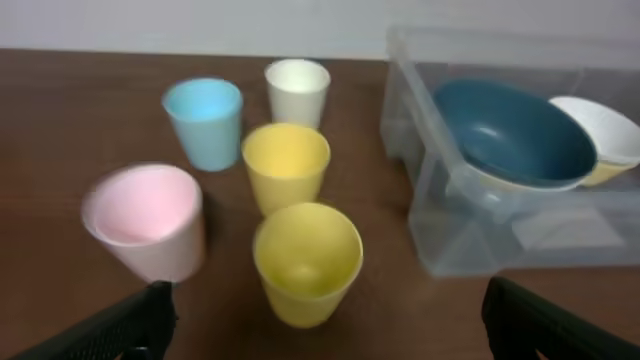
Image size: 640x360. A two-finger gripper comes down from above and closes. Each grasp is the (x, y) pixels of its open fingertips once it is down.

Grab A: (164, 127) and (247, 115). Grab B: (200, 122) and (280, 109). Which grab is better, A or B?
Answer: A

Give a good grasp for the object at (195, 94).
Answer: [[163, 127], [248, 116]]

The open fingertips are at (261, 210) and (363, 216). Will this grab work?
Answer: No

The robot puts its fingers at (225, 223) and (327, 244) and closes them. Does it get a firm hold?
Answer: No

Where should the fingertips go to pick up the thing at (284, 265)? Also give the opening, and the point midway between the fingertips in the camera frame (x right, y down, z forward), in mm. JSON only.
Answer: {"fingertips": [[247, 258], [365, 271]], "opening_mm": 90, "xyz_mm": [-12, 64, 247]}

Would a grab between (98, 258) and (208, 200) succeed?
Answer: Yes

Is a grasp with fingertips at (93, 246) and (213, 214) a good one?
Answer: Yes

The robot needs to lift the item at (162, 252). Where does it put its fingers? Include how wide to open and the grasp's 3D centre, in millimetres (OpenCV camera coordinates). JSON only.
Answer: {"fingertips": [[95, 251], [209, 201]], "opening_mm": 90, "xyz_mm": [-135, 36, 262]}

